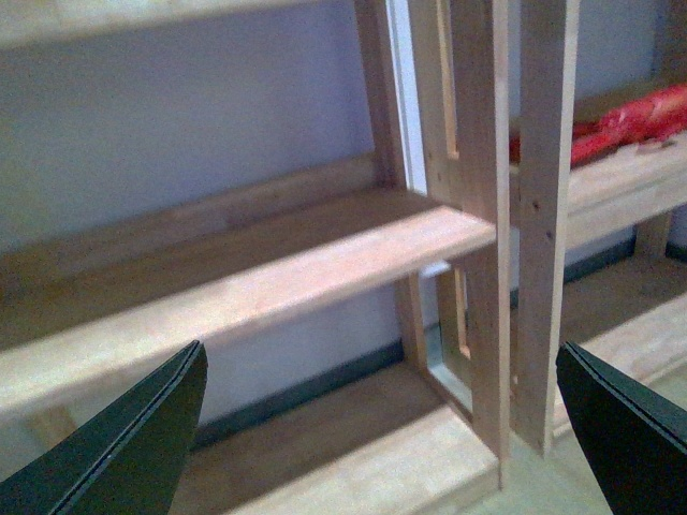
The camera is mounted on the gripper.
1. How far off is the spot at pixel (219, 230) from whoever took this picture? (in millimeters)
632 millimeters
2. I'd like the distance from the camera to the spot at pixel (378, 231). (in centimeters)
54 centimeters
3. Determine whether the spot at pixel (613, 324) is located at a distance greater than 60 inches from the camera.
No
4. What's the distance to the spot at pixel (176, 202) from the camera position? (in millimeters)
616 millimeters
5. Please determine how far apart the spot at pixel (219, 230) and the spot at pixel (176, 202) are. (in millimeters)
72 millimeters
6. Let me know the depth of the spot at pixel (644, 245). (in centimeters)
99 centimeters
